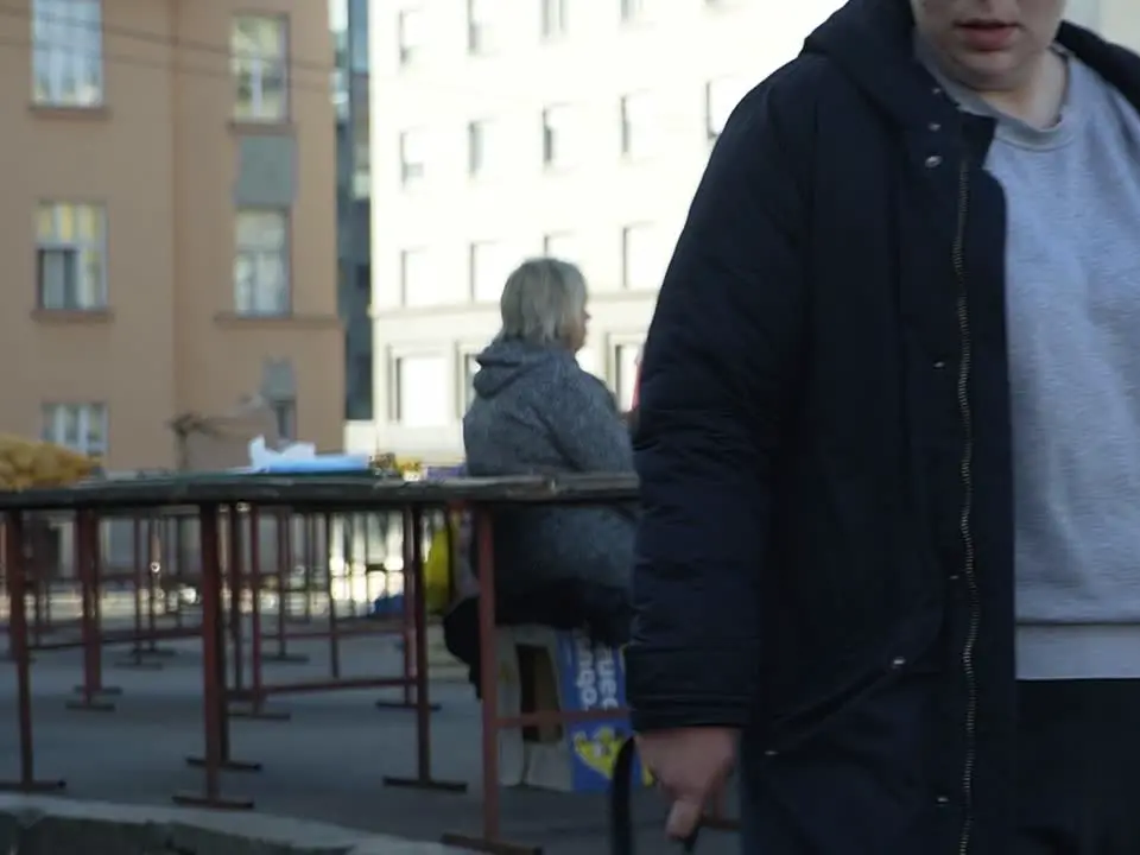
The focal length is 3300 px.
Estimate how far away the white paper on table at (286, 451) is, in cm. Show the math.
Edge pixels: (248, 454), (315, 450)
True size ~ 22.2 cm
Size in pixels = sqrt((315 - 248)**2 + (454 - 450)**2) = 67 px
Distance from the camera = focal length * true size / size in pixels = 3300 * 22.2 / 67 = 1093.4 cm
